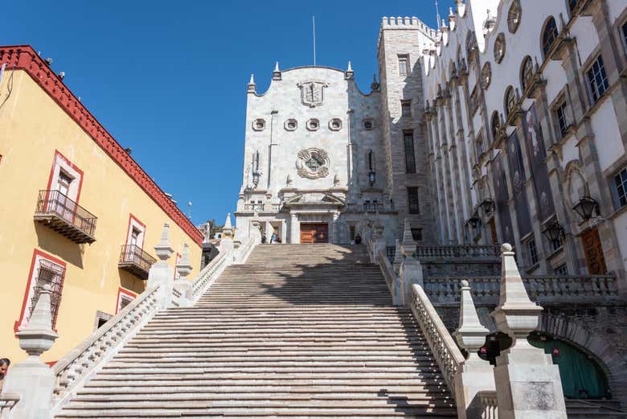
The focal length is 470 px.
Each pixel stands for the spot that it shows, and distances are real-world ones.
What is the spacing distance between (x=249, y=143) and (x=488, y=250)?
73.6ft

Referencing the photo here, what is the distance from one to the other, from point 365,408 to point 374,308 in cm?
522

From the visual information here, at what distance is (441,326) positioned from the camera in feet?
34.1

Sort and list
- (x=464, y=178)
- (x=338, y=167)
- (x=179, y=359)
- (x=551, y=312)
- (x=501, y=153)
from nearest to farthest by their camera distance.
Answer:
(x=179, y=359), (x=551, y=312), (x=501, y=153), (x=464, y=178), (x=338, y=167)

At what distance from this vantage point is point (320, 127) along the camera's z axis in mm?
38750

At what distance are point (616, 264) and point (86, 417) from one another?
1394 cm

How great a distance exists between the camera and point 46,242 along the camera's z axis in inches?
546

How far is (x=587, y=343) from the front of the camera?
1312 cm

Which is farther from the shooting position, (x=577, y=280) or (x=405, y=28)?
(x=405, y=28)

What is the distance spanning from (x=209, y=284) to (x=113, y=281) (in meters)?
3.68

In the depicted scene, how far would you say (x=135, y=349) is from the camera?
37.0 ft

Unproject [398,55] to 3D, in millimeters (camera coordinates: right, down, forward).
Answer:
(6910, -12511, 38531)

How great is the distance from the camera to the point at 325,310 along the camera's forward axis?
13500mm

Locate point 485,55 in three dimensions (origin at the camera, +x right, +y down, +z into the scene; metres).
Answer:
(8.99, -8.05, 24.78)

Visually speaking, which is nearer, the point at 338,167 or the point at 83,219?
the point at 83,219

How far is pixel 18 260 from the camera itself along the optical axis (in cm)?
1268

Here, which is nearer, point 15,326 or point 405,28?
point 15,326

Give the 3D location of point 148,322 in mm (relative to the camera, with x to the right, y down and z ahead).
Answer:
(-4533, 3088, 12977)

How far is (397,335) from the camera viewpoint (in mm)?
11555

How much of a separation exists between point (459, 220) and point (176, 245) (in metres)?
16.1

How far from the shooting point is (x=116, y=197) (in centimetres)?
1844

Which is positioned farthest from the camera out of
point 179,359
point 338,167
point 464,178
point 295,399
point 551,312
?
point 338,167

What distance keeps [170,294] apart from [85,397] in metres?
5.49
